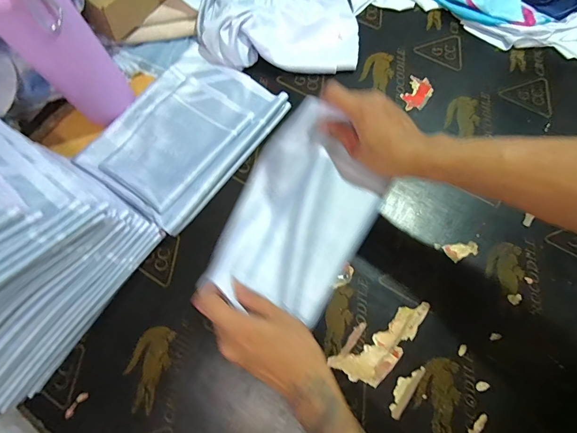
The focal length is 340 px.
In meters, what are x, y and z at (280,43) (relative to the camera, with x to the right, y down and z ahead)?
(-0.013, -0.299, 0.589)

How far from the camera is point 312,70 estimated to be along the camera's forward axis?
0.602 m

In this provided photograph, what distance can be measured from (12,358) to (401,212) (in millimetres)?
545

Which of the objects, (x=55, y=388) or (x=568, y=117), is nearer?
(x=55, y=388)

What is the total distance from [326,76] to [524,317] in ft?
1.610

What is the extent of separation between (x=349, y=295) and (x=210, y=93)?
0.404 meters

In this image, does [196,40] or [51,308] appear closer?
[51,308]

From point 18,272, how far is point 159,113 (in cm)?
30.4

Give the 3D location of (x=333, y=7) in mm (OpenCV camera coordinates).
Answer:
(84, -391, 637)

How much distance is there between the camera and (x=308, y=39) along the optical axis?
601 millimetres

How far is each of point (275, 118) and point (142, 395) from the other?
45.3 cm

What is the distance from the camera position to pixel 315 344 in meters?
0.344

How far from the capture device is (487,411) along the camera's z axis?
0.434m

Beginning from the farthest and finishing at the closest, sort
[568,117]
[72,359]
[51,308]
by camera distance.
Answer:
1. [568,117]
2. [72,359]
3. [51,308]

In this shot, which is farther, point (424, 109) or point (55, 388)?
point (424, 109)

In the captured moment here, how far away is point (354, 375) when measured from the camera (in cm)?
45.6

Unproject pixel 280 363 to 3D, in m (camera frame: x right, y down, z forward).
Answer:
(-0.008, 0.141, 0.327)

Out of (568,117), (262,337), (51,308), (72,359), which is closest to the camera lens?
(262,337)

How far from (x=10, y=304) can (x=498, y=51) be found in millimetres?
831

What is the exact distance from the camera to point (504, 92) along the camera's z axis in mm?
586

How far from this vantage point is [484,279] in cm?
48.8

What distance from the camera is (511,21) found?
0.599 meters

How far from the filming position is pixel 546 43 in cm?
60.3
